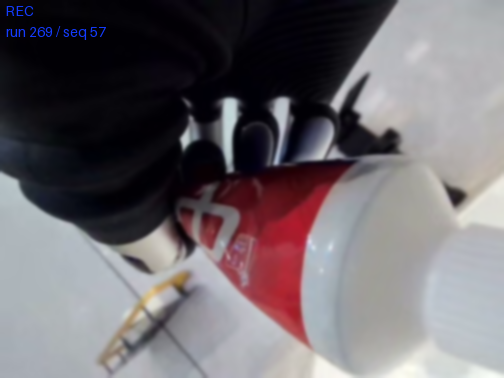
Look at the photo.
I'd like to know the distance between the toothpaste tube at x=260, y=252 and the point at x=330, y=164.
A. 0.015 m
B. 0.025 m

B

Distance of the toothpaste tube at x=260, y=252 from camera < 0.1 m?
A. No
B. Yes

B

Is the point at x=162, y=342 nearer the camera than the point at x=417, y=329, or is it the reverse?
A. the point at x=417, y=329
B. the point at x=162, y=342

A

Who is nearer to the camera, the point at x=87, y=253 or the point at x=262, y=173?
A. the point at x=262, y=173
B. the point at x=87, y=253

A

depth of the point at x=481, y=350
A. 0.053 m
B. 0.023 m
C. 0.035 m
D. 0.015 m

C

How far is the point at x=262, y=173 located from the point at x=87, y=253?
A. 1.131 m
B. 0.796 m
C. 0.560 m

B

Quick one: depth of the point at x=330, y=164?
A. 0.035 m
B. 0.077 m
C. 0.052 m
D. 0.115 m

C

